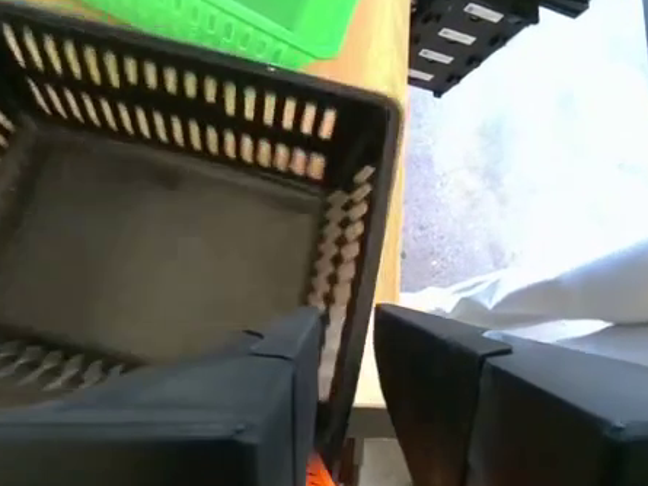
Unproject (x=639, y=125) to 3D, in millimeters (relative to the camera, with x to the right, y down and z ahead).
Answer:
(997, -371, 1538)

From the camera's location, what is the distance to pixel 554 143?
53.74 inches

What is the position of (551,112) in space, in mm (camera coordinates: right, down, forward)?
(651, -375, 1390)

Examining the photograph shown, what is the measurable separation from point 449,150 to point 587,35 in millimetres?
763

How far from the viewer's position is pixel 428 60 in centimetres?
57.6

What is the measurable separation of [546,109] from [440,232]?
1.859 ft

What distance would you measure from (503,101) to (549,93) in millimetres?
192

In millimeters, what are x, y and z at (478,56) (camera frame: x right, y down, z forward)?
(180, -219, 562)

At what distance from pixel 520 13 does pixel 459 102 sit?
0.788 m

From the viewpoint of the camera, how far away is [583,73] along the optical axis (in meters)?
1.491

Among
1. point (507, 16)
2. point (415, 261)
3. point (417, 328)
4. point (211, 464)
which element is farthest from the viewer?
point (415, 261)

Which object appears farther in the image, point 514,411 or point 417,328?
point 417,328

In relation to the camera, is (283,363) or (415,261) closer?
(283,363)

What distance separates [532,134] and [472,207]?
0.331m

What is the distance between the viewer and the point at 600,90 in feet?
4.924

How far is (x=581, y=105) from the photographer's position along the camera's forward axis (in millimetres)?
1452

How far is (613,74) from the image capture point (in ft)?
5.077

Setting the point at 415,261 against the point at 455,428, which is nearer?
the point at 455,428

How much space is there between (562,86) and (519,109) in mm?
214

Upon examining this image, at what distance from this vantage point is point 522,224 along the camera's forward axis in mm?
1247

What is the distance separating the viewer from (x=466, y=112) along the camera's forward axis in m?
1.262

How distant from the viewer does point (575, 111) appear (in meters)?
1.433

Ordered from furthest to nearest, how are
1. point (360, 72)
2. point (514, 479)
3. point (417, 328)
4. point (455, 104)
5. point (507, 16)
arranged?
1. point (455, 104)
2. point (507, 16)
3. point (360, 72)
4. point (417, 328)
5. point (514, 479)
